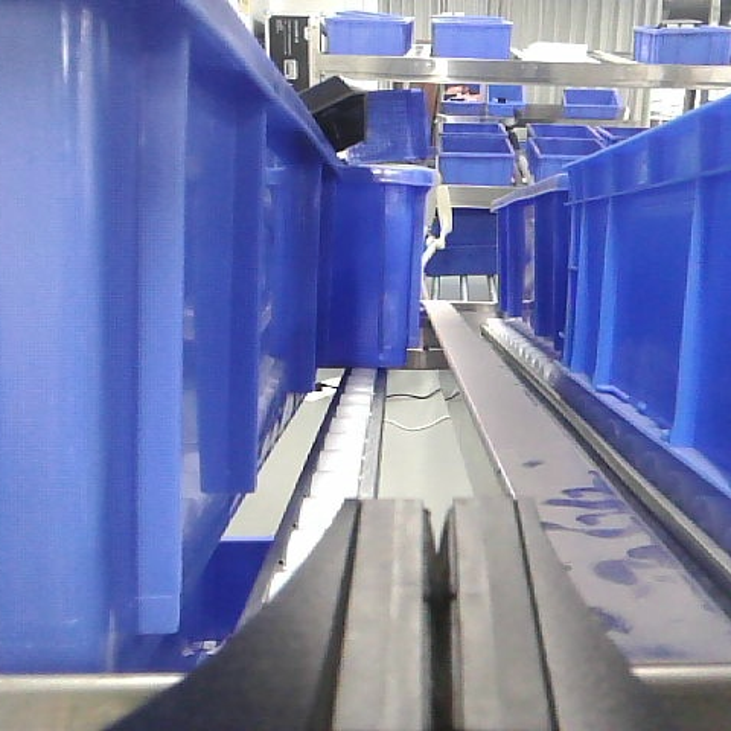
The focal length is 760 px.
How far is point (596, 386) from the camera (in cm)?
47.6
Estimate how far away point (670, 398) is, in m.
0.364
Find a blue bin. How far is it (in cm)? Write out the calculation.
Location: (373, 229)
Edges: (361, 366), (384, 166)
Apparent span = √((384 - 361)² + (366 - 166)²) = 201 px
Physical span ≈ 18.1 cm
Depth = focal length × physical span / apparent span = 760 × 18.1 / 201 = 68.4 cm
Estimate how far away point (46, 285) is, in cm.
16.7
